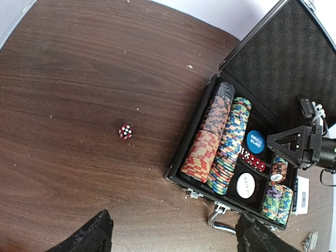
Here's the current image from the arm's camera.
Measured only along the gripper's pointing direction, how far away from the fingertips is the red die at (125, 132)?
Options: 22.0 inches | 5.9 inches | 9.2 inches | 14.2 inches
5.9 inches

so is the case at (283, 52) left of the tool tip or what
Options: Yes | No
No

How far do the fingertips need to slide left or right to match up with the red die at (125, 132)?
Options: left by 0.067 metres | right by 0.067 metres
left by 0.067 metres

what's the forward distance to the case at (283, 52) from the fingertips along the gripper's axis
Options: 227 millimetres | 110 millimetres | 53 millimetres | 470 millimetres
227 millimetres

